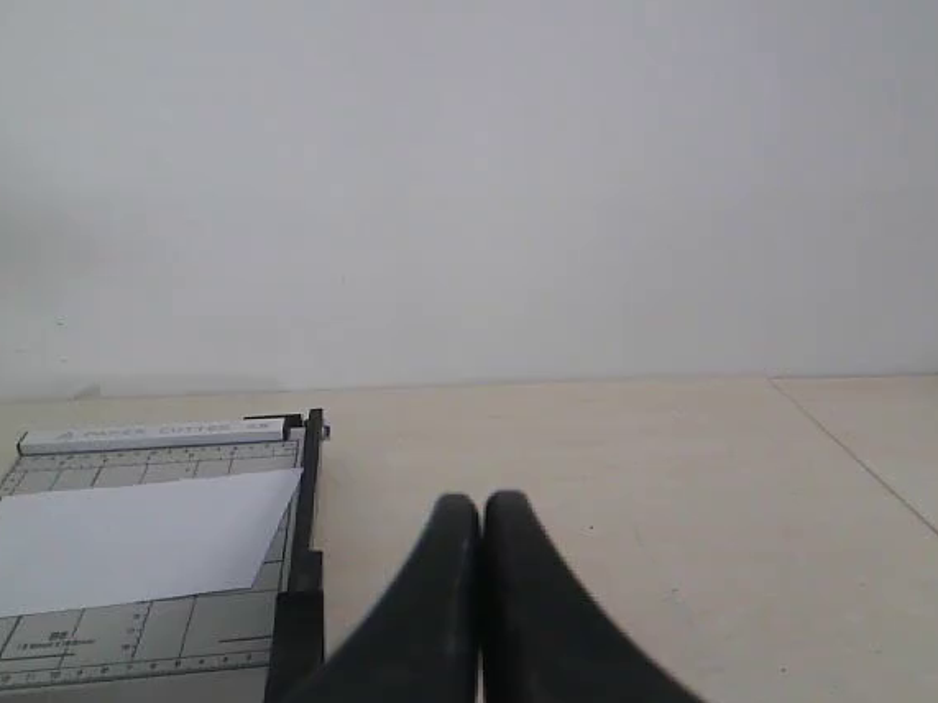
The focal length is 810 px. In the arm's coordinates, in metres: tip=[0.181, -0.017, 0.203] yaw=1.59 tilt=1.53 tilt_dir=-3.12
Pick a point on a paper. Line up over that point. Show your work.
Paper: pixel (128, 537)
Spot straight below the gripper: below the image
Offset right in the image ≈ -0.185 m
Offset up in the image ≈ 0.267 m
Image right, in the arm's axes = (cos(yaw), sin(yaw)) = (cos(1.59), sin(1.59)) = (-0.019, 1.000)
Image up, in the arm's axes = (-sin(yaw), cos(yaw)) = (-1.000, -0.019)
Move = offset right × image right + offset up × image up = -0.185 × (-0.019, 1.000) + 0.267 × (-1.000, -0.019) = (-0.263, -0.190) m
Goal = tip + move = (0.181, -0.017) + (-0.263, -0.190) = (-0.082, -0.207) m
Length of the move = √((-0.263)² + (-0.190)²) = 0.324 m
Lined up to begin with (within 0.02 m)? 0.324 ≥ 0.02, so no
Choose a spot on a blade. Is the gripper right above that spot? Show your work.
Blade: pixel (303, 549)
Spot straight below the gripper: below the image
Offset right in the image ≈ -0.090 m
Offset up in the image ≈ 0.258 m
Image right, in the arm's axes = (cos(yaw), sin(yaw)) = (cos(1.59), sin(1.59)) = (-0.019, 1.000)
Image up, in the arm's axes = (-sin(yaw), cos(yaw)) = (-1.000, -0.019)
Move = offset right × image right + offset up × image up = -0.090 × (-0.019, 1.000) + 0.258 × (-1.000, -0.019) = (-0.256, -0.095) m
Goal = tip + move = (0.181, -0.017) + (-0.256, -0.095) = (-0.075, -0.112) m
Length of the move = √((-0.256)² + (-0.095)²) = 0.273 m
Lined up (within 0.02 m)? 0.273 ≥ 0.02, so no
